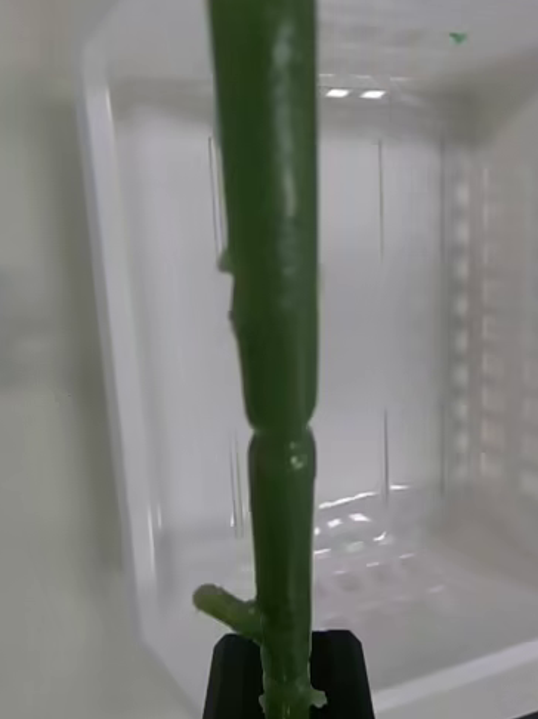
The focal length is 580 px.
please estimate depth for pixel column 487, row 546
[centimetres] 41.2 cm
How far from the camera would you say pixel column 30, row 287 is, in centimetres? 32.8 cm
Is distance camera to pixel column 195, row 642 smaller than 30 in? Yes
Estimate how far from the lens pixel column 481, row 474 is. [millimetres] 426 mm
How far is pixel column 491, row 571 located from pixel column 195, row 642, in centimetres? 20.2 cm
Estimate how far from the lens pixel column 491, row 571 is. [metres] 0.391 m
